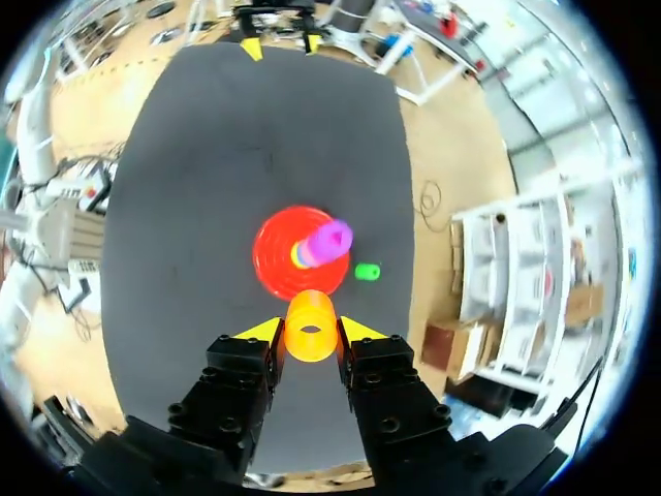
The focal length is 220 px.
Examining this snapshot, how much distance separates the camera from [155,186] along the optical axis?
1.082 feet

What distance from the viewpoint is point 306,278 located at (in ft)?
1.213

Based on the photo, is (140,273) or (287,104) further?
(287,104)

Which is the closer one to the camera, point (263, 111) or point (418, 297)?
point (263, 111)

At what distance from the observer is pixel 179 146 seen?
0.346 m

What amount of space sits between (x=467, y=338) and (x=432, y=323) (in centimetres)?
33.5

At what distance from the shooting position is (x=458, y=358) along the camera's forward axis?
1.054 meters

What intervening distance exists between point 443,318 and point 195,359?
165.8cm

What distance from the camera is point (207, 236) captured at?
354 millimetres

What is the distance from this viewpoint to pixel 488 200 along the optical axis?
5.424ft

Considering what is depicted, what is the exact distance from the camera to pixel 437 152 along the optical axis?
1.518 meters

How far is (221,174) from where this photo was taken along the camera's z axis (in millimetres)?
368

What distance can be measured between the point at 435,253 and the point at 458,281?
33.5cm

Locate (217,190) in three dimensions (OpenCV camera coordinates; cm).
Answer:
(-18.5, -9.3, 36.4)

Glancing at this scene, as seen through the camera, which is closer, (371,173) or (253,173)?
(253,173)

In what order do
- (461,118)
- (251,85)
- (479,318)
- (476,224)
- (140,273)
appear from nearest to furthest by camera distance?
1. (140,273)
2. (251,85)
3. (479,318)
4. (476,224)
5. (461,118)

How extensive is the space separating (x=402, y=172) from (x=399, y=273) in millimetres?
235

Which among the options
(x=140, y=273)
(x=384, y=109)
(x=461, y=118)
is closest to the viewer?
(x=140, y=273)

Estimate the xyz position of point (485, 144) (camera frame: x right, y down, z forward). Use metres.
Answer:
(1.936, -1.126, 1.781)

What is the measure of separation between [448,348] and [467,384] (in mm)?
641

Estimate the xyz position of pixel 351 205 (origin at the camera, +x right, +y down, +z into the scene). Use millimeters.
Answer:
(66, -73, 429)

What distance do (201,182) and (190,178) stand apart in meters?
0.027

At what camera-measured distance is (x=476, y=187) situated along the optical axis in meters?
1.623
